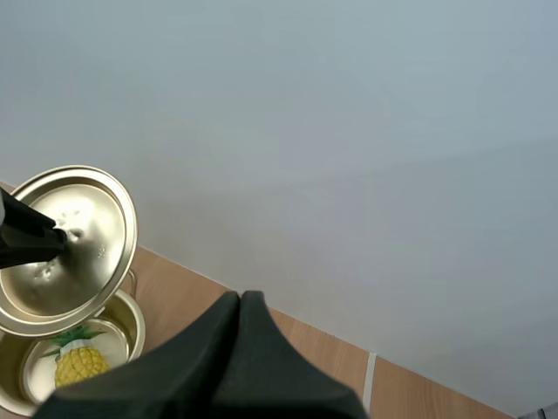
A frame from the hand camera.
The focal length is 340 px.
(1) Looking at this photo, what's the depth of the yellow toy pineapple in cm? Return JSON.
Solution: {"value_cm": 38.4}
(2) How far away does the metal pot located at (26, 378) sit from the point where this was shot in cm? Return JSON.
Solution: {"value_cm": 39.0}
